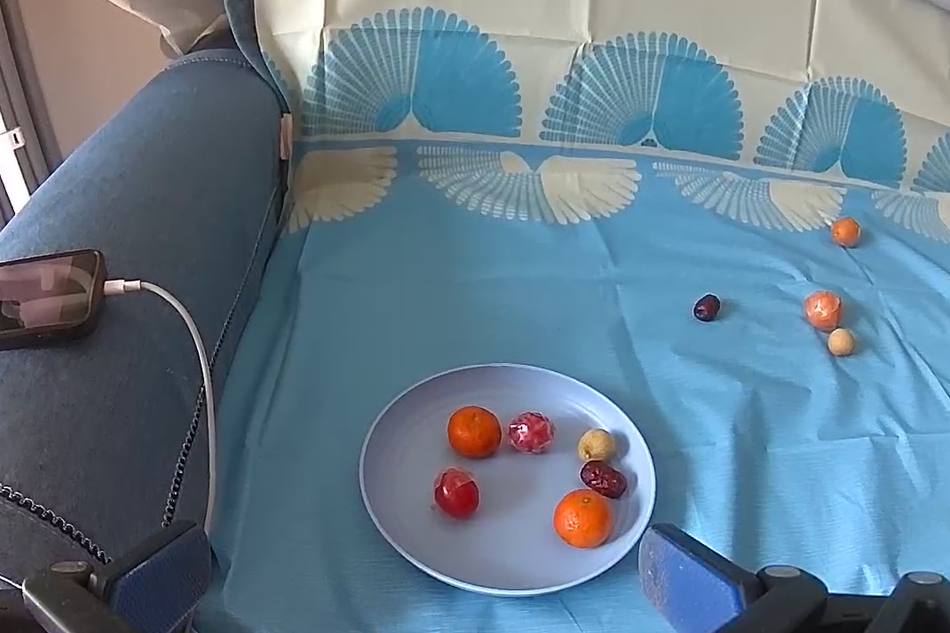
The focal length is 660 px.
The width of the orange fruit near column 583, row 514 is 3.7 centimetres.
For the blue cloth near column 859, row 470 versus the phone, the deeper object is the blue cloth.
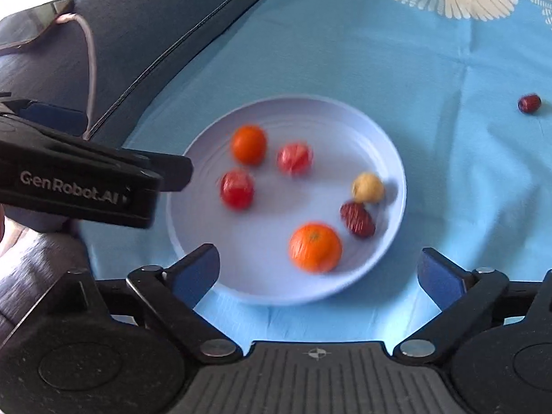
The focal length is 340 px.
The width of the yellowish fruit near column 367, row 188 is 2.6 centimetres.
